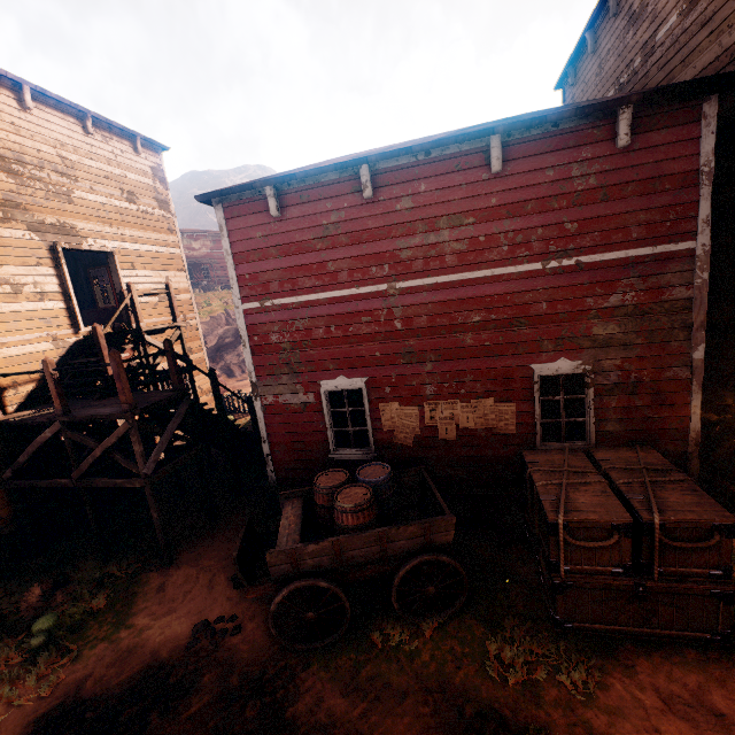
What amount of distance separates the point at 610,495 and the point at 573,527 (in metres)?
0.81

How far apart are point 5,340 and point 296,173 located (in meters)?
7.81

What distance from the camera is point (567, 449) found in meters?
6.44

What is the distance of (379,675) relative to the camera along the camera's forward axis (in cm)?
488

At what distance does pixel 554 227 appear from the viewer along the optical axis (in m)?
5.92

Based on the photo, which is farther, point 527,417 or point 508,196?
point 527,417

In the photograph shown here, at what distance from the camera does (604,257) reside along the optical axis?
230 inches

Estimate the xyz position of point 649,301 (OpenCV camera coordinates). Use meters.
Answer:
(4.48, -1.05, 5.84)

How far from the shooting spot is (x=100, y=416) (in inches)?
276

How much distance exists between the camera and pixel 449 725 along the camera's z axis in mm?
4242

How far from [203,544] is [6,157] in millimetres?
10190

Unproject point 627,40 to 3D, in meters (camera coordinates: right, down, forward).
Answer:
(5.86, -7.36, 8.27)

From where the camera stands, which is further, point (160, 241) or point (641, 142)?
point (160, 241)

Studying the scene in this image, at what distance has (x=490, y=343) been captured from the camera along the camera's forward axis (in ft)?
21.4

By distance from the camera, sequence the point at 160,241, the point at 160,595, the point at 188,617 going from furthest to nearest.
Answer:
the point at 160,241
the point at 160,595
the point at 188,617

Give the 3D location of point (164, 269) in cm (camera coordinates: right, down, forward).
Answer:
(-728, -353, 1320)

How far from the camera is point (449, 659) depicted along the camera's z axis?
16.3 ft

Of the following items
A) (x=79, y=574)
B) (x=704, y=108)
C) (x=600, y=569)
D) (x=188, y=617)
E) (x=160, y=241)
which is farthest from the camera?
(x=160, y=241)

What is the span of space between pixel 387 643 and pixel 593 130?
817 centimetres

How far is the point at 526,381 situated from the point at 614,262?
2.33 m

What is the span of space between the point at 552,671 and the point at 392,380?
4.73 meters

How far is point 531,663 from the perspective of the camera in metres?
4.77

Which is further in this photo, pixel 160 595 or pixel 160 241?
pixel 160 241
